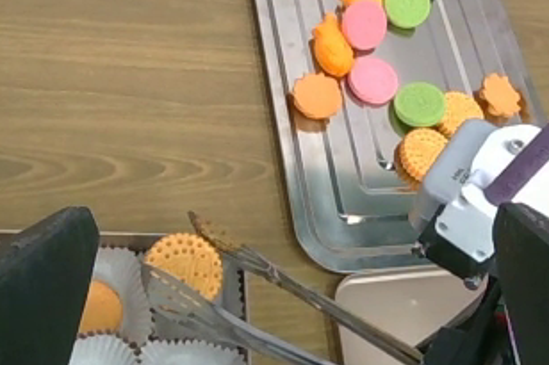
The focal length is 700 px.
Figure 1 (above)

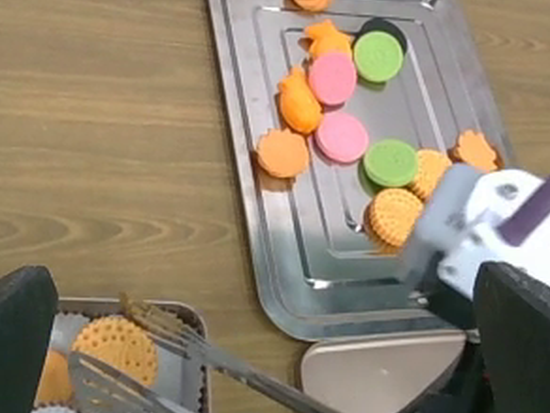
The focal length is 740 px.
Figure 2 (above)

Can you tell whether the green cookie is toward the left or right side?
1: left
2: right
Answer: 2
